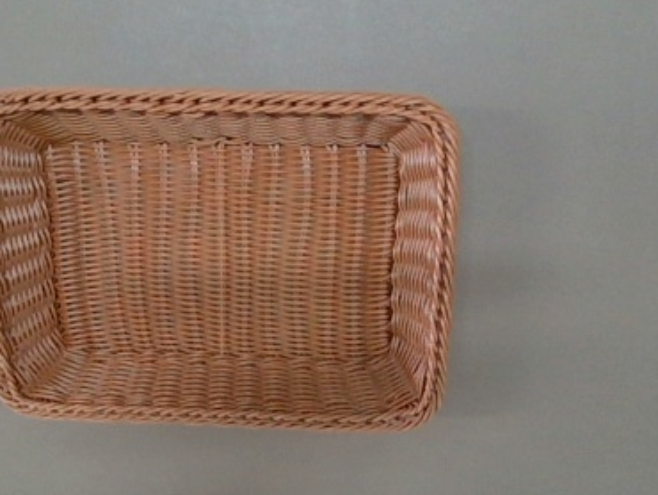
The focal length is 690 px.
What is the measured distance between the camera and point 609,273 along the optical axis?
0.560 meters

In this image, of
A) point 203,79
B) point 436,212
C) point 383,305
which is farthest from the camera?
point 383,305

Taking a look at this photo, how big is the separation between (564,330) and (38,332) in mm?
426

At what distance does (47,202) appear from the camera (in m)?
0.536

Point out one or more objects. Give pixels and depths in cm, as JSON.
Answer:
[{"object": "brown wicker basket", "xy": [212, 100], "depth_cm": 47.1}]

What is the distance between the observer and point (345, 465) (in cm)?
59.1

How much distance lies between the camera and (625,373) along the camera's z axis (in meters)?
0.577

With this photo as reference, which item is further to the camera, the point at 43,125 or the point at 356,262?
the point at 356,262

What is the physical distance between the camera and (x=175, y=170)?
536 mm

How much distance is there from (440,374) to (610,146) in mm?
218

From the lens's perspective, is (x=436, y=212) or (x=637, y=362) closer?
(x=436, y=212)

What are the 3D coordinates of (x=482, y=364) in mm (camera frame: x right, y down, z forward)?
(126, 97, 574)

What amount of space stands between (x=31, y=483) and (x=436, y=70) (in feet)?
1.615

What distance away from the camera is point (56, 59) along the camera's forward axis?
52.2cm

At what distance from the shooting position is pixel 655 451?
1.938 feet

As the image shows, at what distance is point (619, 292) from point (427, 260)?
173 millimetres

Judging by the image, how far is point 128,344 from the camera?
56.6cm

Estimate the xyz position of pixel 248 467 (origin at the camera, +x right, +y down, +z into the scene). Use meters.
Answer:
(-0.071, 0.192, 0.590)
